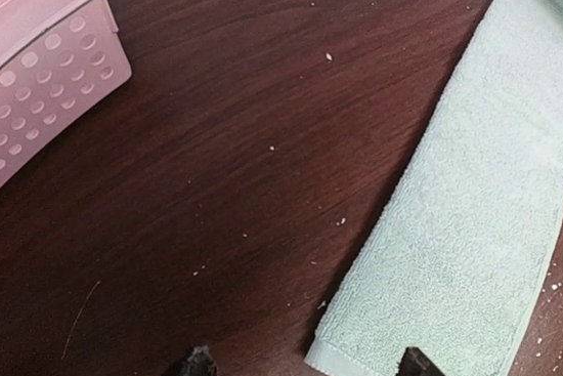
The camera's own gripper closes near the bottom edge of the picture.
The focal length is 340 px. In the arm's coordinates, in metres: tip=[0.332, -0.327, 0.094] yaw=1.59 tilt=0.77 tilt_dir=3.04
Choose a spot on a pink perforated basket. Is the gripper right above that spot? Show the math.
Pink perforated basket: pixel (43, 55)
Going straight down, the gripper lands at: (285, 340)
Gap right in the picture ≈ -0.128 m
Gap up in the picture ≈ 0.123 m
Picture right, in the arm's axes = (cos(yaw), sin(yaw)) = (cos(1.59), sin(1.59)) = (-0.019, 1.000)
Picture up, in the arm's axes = (-sin(yaw), cos(yaw)) = (-1.000, -0.019)
Move = gap right × picture right + gap up × picture up = -0.128 × (-0.019, 1.000) + 0.123 × (-1.000, -0.019) = (-0.121, -0.130) m
Target = tip + move = (0.332, -0.327) + (-0.121, -0.130) = (0.211, -0.457) m
Length of the move = √((-0.121)² + (-0.130)²) = 0.178 m
Lined up (within 0.02 m)? 0.178 ≥ 0.02, so no
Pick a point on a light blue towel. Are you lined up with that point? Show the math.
Light blue towel: pixel (444, 280)
Going straight down, the gripper lands at: (285, 340)
Gap right in the picture ≈ 0.092 m
Gap up in the picture ≈ 0.030 m
Picture right, in the arm's axes = (cos(yaw), sin(yaw)) = (cos(1.59), sin(1.59)) = (-0.019, 1.000)
Picture up, in the arm's axes = (-sin(yaw), cos(yaw)) = (-1.000, -0.019)
Move = gap right × picture right + gap up × picture up = 0.092 × (-0.019, 1.000) + 0.030 × (-1.000, -0.019) = (-0.032, 0.091) m
Target = tip + move = (0.332, -0.327) + (-0.032, 0.091) = (0.300, -0.236) m
Length of the move = √((-0.032)² + 0.091²) = 0.096 m
Lined up (within 0.02 m)? 0.096 ≥ 0.02, so no
